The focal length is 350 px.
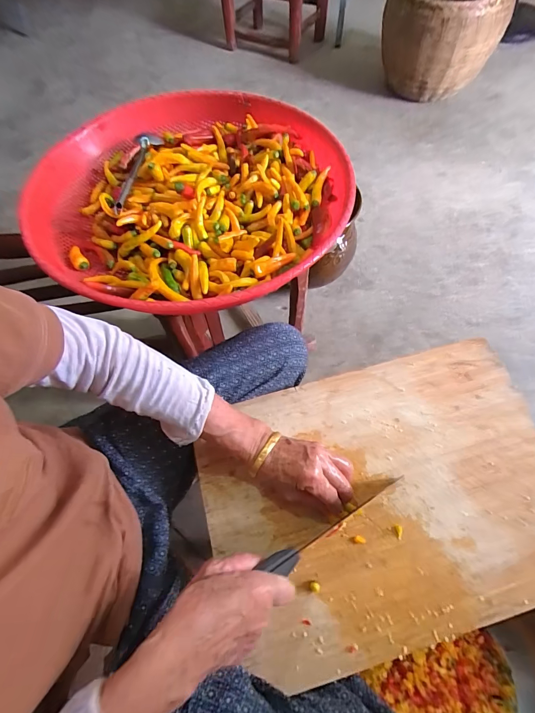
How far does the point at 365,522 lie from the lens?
0.413m

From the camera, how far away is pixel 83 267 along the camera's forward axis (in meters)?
0.491

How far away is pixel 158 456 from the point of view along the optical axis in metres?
0.459

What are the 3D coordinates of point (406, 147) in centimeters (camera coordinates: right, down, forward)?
(48.0, -72.3, 119.4)

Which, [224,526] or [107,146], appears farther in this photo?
[107,146]

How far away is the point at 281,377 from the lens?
47.4 cm

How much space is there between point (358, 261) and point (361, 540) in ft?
2.554

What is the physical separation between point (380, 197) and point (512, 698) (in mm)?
1173

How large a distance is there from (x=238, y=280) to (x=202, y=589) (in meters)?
0.325

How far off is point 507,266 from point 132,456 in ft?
3.448

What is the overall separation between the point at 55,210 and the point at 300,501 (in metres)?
0.560

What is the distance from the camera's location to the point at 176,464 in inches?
18.35

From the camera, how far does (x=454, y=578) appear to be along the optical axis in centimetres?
38.9

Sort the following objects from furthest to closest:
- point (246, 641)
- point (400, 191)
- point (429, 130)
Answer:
point (429, 130)
point (400, 191)
point (246, 641)

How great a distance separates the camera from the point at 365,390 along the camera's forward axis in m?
0.484

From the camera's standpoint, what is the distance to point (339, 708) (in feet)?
1.082

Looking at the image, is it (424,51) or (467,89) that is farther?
(467,89)

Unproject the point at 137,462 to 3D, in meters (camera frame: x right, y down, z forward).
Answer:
(-0.167, 0.137, 0.446)

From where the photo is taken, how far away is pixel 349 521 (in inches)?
16.29

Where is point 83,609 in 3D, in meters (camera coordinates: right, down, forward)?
(-0.157, 0.215, 0.294)

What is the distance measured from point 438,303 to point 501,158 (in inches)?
26.83

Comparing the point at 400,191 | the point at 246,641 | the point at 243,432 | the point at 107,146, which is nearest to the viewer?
the point at 246,641

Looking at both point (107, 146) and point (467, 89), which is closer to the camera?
point (107, 146)
